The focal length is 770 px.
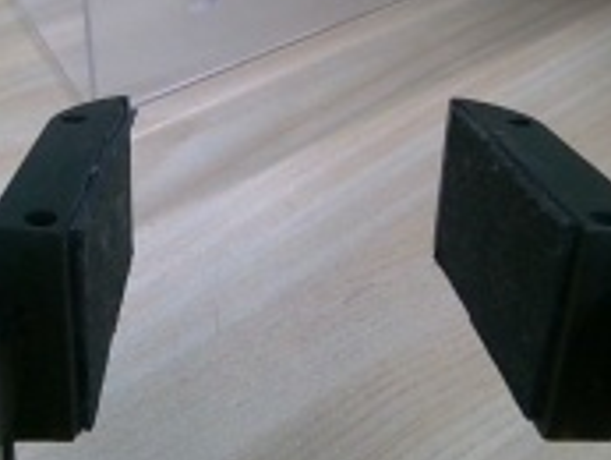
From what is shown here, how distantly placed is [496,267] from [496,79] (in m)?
0.127

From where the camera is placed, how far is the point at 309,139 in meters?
0.192

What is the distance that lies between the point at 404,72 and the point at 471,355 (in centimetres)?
8.1

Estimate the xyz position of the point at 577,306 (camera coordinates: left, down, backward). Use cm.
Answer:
(-2.8, 0.8, -8.4)

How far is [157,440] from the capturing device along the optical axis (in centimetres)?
14.7

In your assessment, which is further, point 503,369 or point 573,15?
point 573,15

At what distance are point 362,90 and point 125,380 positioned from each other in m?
0.099

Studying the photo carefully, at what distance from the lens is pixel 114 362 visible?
15.4 cm

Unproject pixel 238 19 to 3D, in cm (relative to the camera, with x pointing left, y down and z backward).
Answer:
(1.7, -5.2, -18.4)

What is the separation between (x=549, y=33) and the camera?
0.228 meters

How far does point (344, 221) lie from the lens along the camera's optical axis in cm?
18.1

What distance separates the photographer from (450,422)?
0.523 feet

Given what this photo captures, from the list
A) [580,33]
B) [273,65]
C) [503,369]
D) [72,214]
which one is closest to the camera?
[72,214]

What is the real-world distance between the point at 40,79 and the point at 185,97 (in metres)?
0.038

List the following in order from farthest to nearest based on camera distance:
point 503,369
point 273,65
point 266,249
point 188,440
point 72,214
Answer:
point 273,65 > point 266,249 > point 188,440 > point 503,369 > point 72,214

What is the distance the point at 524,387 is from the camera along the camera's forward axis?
0.305 ft

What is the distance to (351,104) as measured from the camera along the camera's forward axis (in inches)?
7.90

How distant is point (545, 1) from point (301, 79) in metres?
0.086

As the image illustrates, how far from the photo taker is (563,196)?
0.086 meters

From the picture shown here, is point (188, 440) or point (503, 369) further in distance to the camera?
point (188, 440)

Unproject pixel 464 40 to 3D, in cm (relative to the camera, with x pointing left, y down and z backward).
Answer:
(-4.5, -5.4, -22.1)

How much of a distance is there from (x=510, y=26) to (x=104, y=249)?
0.172 meters

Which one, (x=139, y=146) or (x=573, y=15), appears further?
(x=573, y=15)
